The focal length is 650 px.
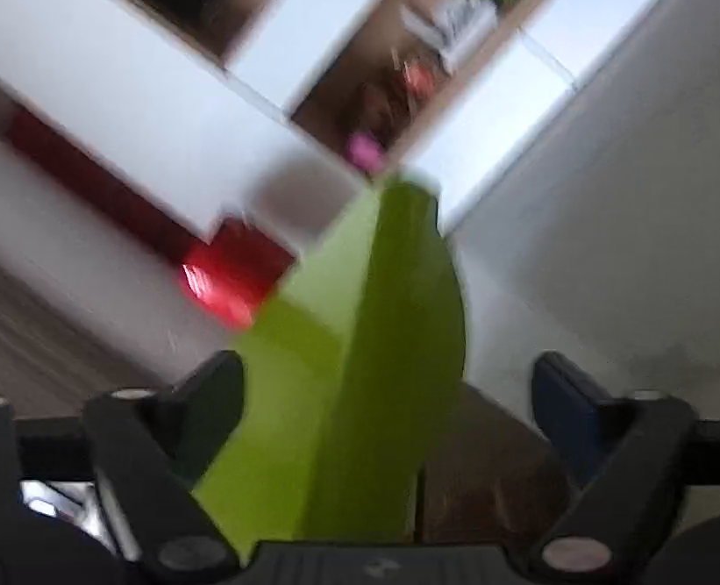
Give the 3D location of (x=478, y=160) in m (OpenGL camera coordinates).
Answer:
(0.371, 0.413, -1.991)

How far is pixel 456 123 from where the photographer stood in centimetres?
193.0

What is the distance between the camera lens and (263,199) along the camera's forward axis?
2.071 meters

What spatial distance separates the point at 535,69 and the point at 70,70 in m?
1.458

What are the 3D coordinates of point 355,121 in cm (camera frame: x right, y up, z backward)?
(-1.7, 56.3, -210.2)

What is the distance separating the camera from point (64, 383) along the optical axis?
1.938 meters

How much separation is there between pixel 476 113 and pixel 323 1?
1.889 feet

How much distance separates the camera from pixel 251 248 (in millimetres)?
1820

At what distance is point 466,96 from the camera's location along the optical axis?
1.880m

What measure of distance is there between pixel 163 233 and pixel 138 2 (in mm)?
860

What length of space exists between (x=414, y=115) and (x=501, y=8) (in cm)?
44.1

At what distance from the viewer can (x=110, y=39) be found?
1794 mm

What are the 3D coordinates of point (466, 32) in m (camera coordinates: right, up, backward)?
(0.339, 0.833, -1.956)

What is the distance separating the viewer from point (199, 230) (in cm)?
214.4

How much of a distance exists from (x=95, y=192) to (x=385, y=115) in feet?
3.583

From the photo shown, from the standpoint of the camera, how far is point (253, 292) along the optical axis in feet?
5.942

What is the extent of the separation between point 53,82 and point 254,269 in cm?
92.8

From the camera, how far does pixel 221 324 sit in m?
2.240
